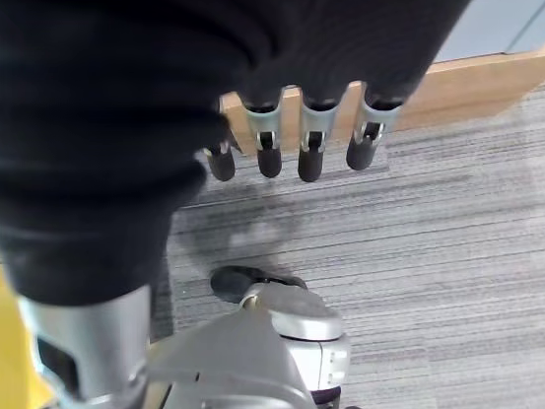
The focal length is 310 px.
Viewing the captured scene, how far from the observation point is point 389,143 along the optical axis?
2.062 ft

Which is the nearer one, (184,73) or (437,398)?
(184,73)

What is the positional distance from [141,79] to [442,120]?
66.0 centimetres

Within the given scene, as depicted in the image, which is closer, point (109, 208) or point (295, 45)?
point (109, 208)

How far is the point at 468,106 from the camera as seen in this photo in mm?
558

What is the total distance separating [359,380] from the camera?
57.7 centimetres

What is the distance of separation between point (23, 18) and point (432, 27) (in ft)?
0.28

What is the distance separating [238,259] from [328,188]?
0.23m

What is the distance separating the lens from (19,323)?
0.40 metres

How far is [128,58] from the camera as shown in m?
0.05

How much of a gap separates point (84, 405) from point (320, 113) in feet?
0.40

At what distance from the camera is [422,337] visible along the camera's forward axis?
0.58 meters

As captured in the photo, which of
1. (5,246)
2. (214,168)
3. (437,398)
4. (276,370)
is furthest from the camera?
(437,398)

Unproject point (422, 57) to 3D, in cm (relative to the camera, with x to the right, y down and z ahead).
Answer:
(4.3, -4.2, 9.4)

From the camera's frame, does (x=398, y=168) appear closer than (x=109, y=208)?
No

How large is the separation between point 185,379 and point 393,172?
1.894ft

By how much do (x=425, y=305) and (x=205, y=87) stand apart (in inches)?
25.28

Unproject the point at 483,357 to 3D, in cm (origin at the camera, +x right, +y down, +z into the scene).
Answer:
(38.9, 28.2, 57.0)

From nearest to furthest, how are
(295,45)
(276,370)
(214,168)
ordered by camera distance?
(295,45) → (276,370) → (214,168)

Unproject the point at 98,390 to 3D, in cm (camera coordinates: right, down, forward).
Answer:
(-4.3, 4.6, 7.3)

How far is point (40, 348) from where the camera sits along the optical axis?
0.217ft

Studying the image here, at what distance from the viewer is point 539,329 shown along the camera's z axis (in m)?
0.57

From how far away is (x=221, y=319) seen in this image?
0.24 metres
